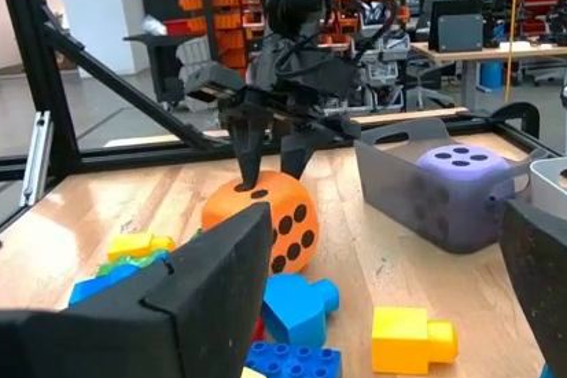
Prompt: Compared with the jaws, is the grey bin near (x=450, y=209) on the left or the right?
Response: right

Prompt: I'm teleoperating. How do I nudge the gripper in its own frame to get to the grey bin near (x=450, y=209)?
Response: 93 mm to the right, 151 mm down and 279 mm forward

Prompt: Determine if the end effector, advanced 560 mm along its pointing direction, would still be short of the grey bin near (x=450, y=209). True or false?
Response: false

